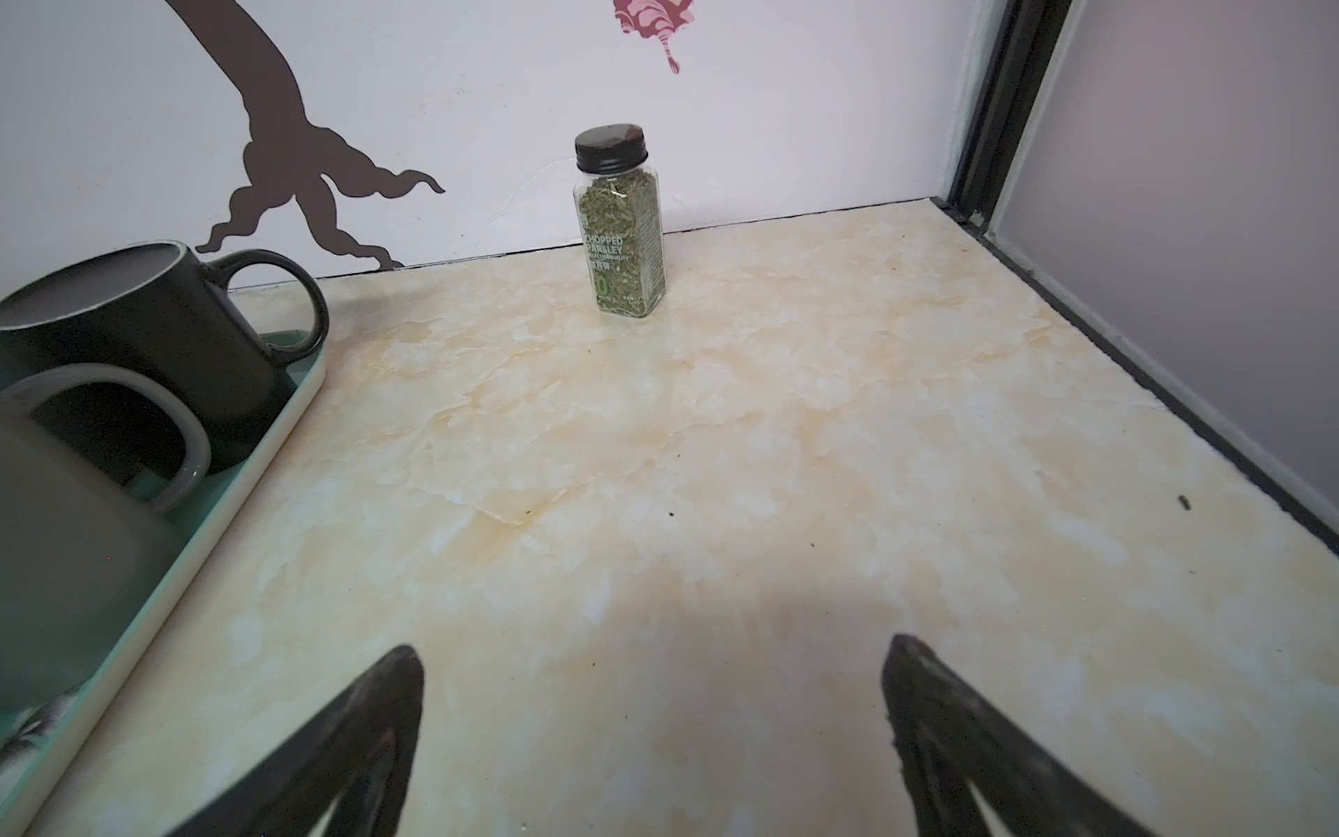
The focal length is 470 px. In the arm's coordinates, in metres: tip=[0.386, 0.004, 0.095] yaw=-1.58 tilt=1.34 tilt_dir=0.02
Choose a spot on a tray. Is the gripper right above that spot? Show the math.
Tray: at (192, 515)
Spot straight below the gripper: (675, 778)
Offset right in the picture ≈ -0.247 m
Offset up in the picture ≈ 0.112 m
Picture right, in the arm's axes = (cos(yaw), sin(yaw)) = (cos(-1.58), sin(-1.58)) = (-0.009, -1.000)
Picture up, in the arm's axes = (-sin(yaw), cos(yaw)) = (1.000, -0.009)
Move = offset right × picture right + offset up × picture up = -0.247 × (-0.009, -1.000) + 0.112 × (1.000, -0.009) = (0.114, 0.246) m
Goal = tip + move = (0.386, 0.004) + (0.114, 0.246) = (0.500, 0.250) m
Distance to move = √(0.114² + 0.246²) = 0.271 m
Lined up (within 0.02 m)? 0.271 ≥ 0.02, so no
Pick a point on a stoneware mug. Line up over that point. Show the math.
Stoneware mug: at (109, 559)
Spot straight below the gripper: (675, 778)
Offset right in the picture ≈ -0.237 m
Offset up in the picture ≈ 0.073 m
Picture right, in the arm's axes = (cos(yaw), sin(yaw)) = (cos(-1.58), sin(-1.58)) = (-0.009, -1.000)
Picture up, in the arm's axes = (-sin(yaw), cos(yaw)) = (1.000, -0.009)
Move = offset right × picture right + offset up × picture up = -0.237 × (-0.009, -1.000) + 0.073 × (1.000, -0.009) = (0.075, 0.236) m
Goal = tip + move = (0.386, 0.004) + (0.075, 0.236) = (0.461, 0.240) m
Distance to move = √(0.075² + 0.236²) = 0.248 m
Lined up before moving (within 0.02 m)? 0.248 ≥ 0.02, so no
